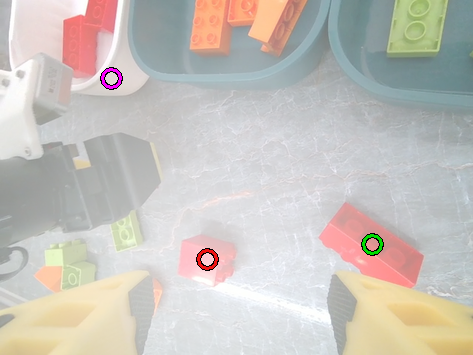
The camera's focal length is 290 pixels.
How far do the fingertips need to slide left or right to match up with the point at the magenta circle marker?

It comes to 0.12m left.

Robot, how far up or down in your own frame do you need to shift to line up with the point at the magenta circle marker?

Estimate: 0.04m up.

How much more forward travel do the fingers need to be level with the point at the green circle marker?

Approximately 0.09m.

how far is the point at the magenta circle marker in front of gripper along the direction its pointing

Estimated 0.20m.

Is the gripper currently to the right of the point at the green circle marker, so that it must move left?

No

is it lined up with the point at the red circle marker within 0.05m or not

No

